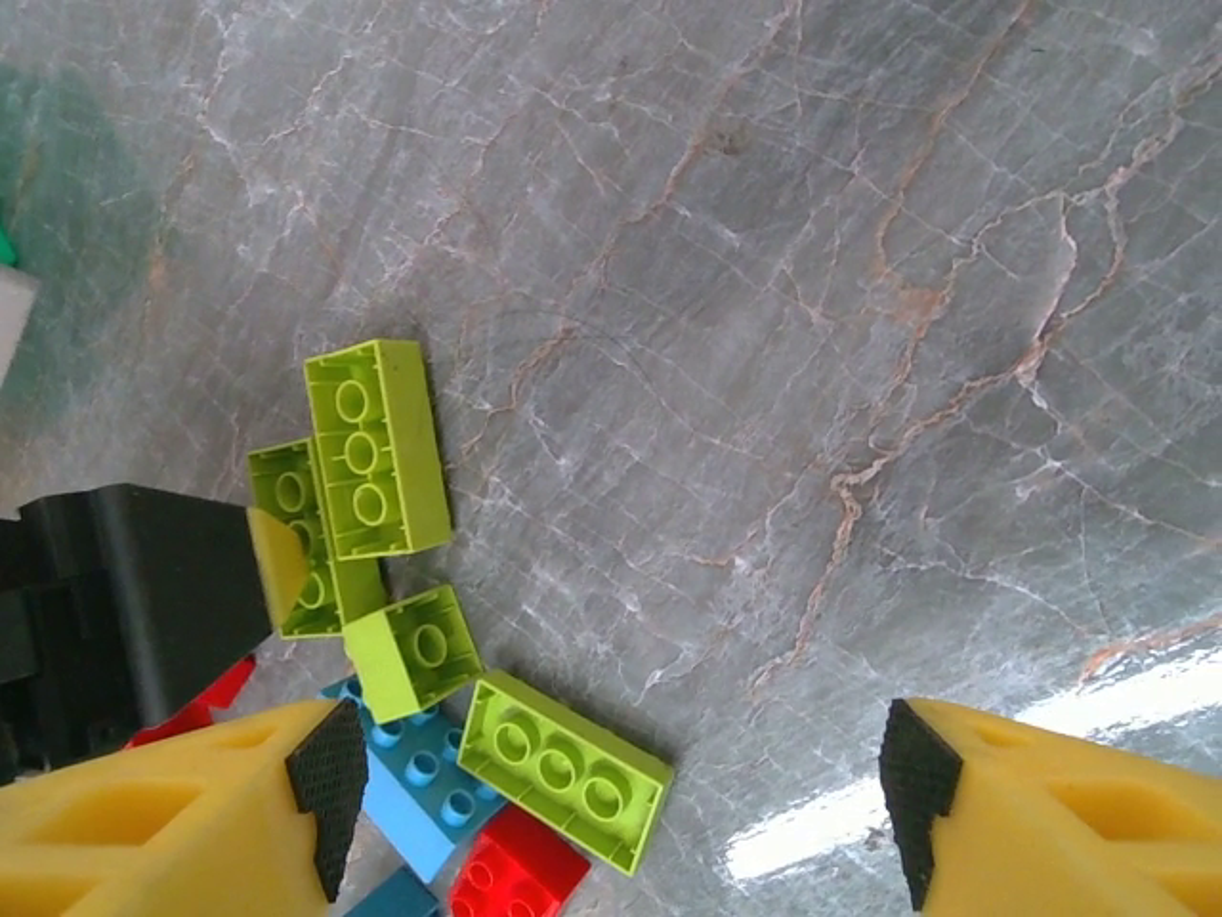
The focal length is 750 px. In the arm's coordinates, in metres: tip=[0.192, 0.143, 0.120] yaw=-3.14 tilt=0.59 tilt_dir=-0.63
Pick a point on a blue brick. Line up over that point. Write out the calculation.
Blue brick: pixel (426, 803)
Spot straight below the gripper: (826, 548)
Gap right in the image ≈ -0.105 m
Gap up in the image ≈ -0.082 m
Image right, in the arm's axes = (cos(yaw), sin(yaw)) = (cos(-3.14), sin(-3.14)) = (-1.000, -0.002)
Image up, in the arm's axes = (-sin(yaw), cos(yaw)) = (0.002, -1.000)
Move = gap right · image right + gap up · image up = -0.105 · (-1.000, -0.002) + (-0.082) · (0.002, -1.000) = (0.105, 0.082) m
Goal = tip + move = (0.192, 0.143) + (0.105, 0.082) = (0.297, 0.225) m
Length of the move = √(0.105² + 0.082²) = 0.133 m
Already lined up (within 0.02 m)? 0.133 ≥ 0.02, so no
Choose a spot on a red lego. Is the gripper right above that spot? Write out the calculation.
Red lego: pixel (520, 870)
Spot straight below the gripper: (826, 548)
Gap right in the image ≈ -0.080 m
Gap up in the image ≈ -0.102 m
Image right, in the arm's axes = (cos(yaw), sin(yaw)) = (cos(-3.14), sin(-3.14)) = (-1.000, -0.002)
Image up, in the arm's axes = (-sin(yaw), cos(yaw)) = (0.002, -1.000)
Move = gap right · image right + gap up · image up = -0.080 · (-1.000, -0.002) + (-0.102) · (0.002, -1.000) = (0.080, 0.102) m
Goal = tip + move = (0.192, 0.143) + (0.080, 0.102) = (0.272, 0.245) m
Length of the move = √(0.080² + 0.102²) = 0.130 m
Lined up (within 0.02 m)? 0.130 ≥ 0.02, so no
